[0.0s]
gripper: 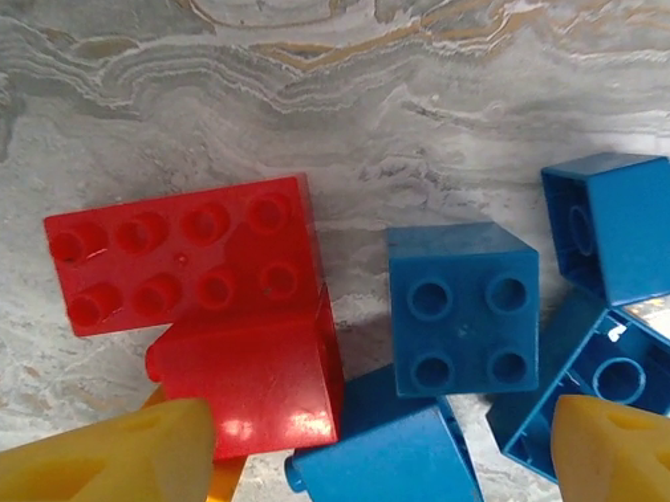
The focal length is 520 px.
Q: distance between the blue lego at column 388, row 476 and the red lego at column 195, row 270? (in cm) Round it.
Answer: 7
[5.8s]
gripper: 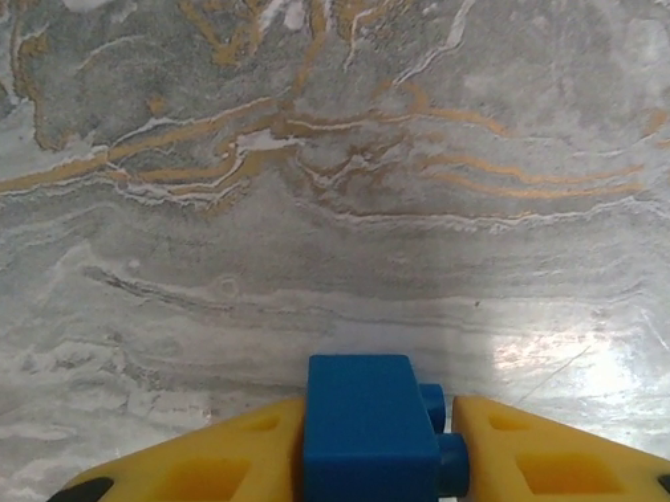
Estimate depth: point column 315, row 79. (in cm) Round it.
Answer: 9
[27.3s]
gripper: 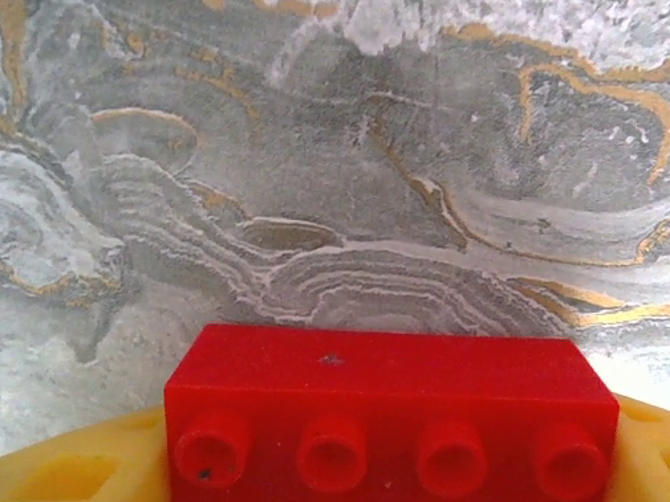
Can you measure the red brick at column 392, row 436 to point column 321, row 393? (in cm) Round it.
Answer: 1
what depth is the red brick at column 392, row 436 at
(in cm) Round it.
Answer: 7
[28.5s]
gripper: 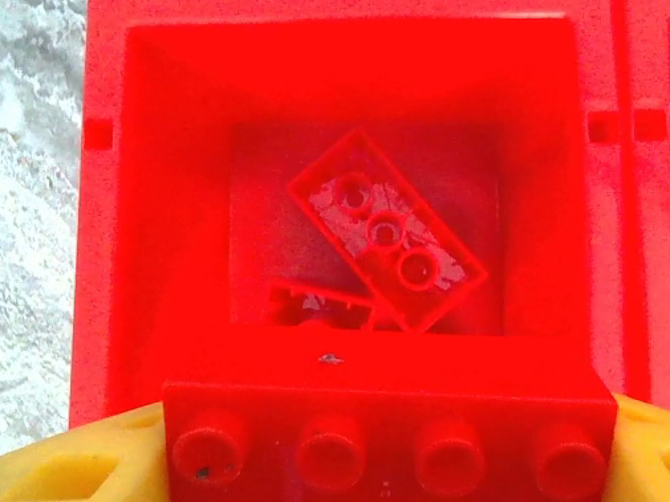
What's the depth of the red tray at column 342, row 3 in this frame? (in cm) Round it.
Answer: 12
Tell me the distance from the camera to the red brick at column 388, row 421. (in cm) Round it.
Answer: 6
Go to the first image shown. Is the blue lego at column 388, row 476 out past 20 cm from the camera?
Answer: no
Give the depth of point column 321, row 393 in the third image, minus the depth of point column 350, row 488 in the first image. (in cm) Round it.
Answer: -6
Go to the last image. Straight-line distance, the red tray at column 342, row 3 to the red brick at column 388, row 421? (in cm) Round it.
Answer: 9
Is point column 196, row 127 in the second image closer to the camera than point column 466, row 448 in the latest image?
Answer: no
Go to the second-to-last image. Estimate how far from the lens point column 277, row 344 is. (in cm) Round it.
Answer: 9
